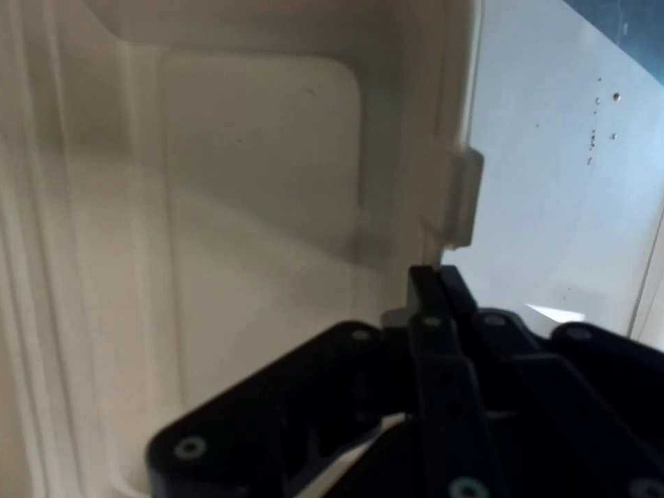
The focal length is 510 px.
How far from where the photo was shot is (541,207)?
40.9 cm

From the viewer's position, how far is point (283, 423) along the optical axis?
0.10 m

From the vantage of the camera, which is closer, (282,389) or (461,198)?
(282,389)

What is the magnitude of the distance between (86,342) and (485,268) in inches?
11.01

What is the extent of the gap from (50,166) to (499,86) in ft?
0.93

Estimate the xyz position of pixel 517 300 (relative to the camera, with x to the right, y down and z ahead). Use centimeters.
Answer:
(15.4, 4.3, 41.9)

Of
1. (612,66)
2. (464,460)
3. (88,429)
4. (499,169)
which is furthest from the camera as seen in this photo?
(612,66)

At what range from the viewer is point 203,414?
0.308ft

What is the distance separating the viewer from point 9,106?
0.680ft

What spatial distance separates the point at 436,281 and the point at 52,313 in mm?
170

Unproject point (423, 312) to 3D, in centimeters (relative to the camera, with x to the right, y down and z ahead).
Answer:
(2.4, 1.7, 13.2)

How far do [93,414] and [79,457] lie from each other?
1.03 inches

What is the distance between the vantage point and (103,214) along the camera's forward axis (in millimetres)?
223

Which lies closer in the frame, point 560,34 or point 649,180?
point 560,34

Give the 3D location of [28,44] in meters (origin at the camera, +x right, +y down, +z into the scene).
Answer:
(-0.121, -0.082, 0.205)

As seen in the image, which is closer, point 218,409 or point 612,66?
point 218,409

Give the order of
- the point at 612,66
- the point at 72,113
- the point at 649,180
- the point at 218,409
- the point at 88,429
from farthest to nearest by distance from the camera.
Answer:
the point at 649,180 → the point at 612,66 → the point at 88,429 → the point at 72,113 → the point at 218,409

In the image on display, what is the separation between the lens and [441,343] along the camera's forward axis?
116 mm

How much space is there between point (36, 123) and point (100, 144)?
0.082ft

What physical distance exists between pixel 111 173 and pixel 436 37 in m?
0.14

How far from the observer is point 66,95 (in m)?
0.21

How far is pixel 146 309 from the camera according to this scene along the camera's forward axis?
23.5 centimetres

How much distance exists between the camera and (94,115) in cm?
21.6
